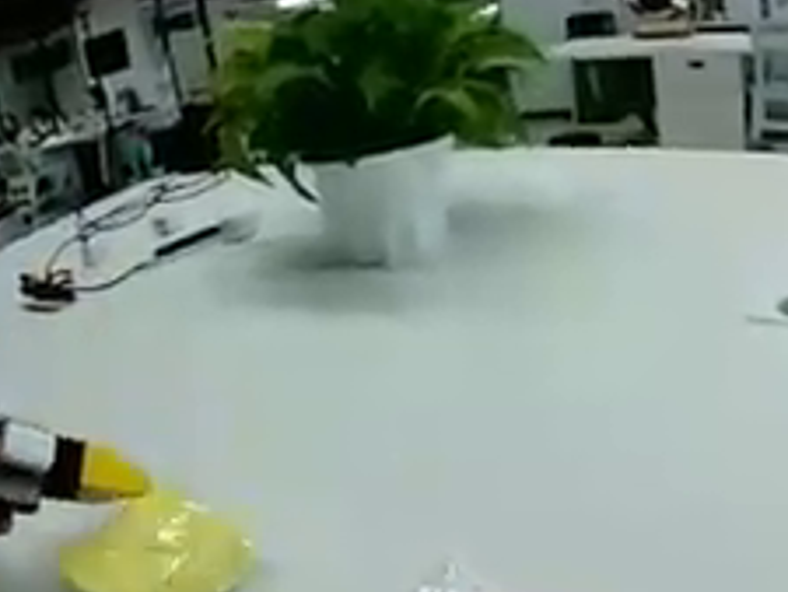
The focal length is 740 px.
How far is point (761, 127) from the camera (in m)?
2.886
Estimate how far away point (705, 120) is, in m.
2.965
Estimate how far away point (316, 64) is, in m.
0.683
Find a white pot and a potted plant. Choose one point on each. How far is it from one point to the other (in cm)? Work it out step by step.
White pot: at (383, 204), depth ≈ 76.9 cm
Potted plant: at (355, 92), depth ≈ 69.9 cm
Difference in the image plane ≈ 10.6 cm
Depth difference = 76.9 - 69.9 = 7.0 cm
Straight-line distance = √(difference in the image plane² + depth difference²) = √(10.6² + 7.0²) = 12.7 cm
